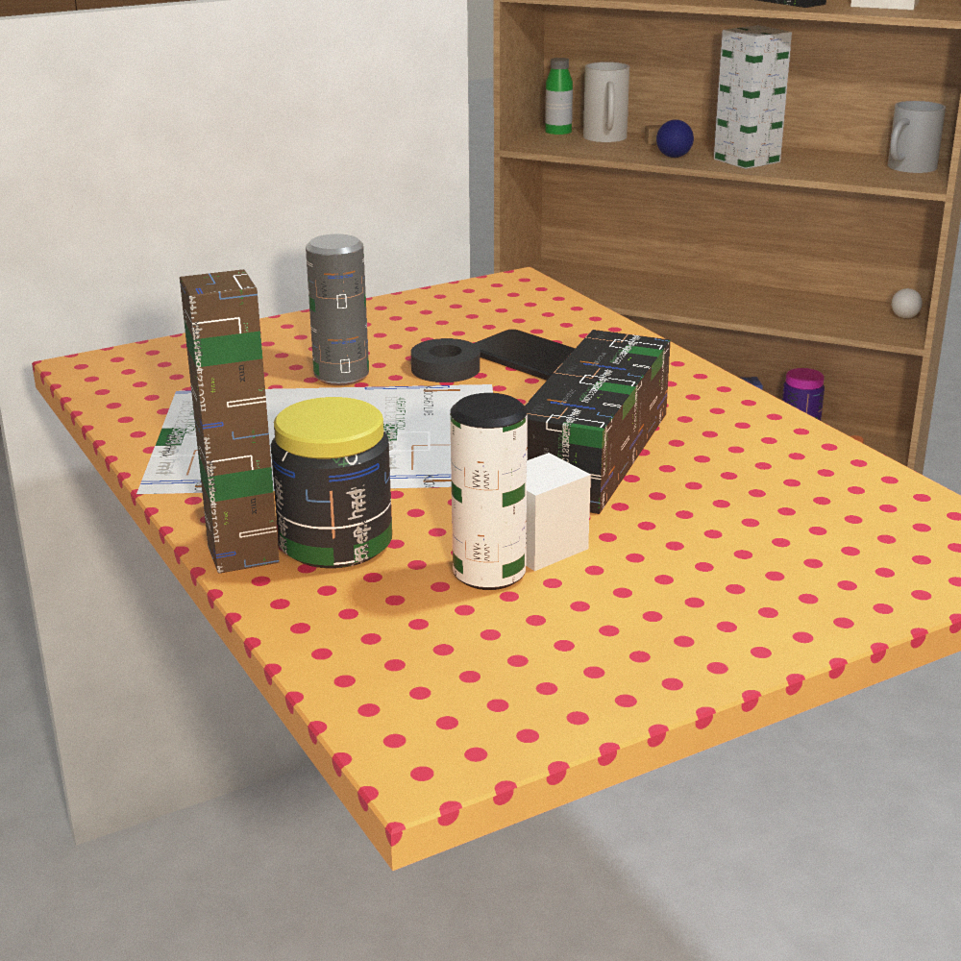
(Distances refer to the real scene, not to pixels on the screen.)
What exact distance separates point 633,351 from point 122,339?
66.9 centimetres

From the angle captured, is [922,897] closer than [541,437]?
No

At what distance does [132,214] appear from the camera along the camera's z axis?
157.6 centimetres

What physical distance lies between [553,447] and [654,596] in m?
0.160

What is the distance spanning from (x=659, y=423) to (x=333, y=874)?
2.788 feet

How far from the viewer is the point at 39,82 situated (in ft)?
4.833

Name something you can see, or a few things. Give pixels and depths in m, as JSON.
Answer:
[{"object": "block", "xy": [555, 510], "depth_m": 1.038}]

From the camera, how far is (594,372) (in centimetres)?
119.2

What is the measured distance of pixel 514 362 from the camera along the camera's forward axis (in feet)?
4.544

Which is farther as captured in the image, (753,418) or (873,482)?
(753,418)

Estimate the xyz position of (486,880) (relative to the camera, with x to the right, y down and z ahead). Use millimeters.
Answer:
(8, 504, 1808)

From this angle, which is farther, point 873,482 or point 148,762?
point 148,762

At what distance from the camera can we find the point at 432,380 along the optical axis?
4.468 feet

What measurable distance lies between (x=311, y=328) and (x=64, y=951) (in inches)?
33.82

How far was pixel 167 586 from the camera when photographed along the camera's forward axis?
1.786 metres

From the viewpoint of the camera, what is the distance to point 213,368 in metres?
0.977

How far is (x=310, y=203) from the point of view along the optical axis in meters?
1.677

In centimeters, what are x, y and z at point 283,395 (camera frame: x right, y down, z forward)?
(-18.3, -7.9, 133.6)
